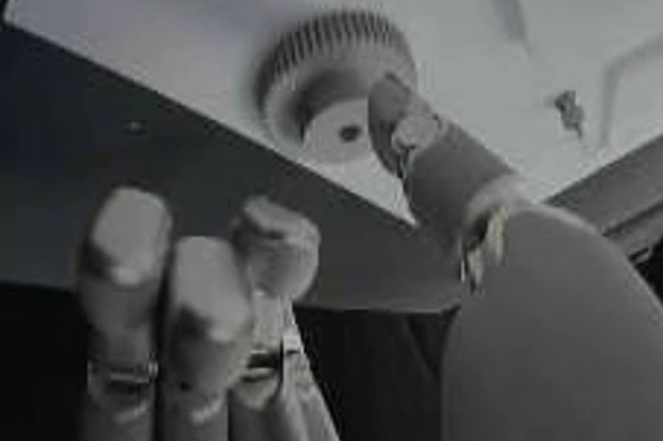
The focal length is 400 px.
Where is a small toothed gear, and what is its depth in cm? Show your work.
Location: (311, 89)
Edge pixels: (286, 151), (378, 16)
Span in the image = sqrt((378 - 286)^2 + (151 - 16)^2) = 163 px
Real span ≈ 5.5 cm
Depth = focal length * real span / span in the image = 400 * 5.5 / 163 = 13.5 cm
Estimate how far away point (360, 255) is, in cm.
35.4
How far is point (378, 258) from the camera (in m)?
0.376
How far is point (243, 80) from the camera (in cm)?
13.4
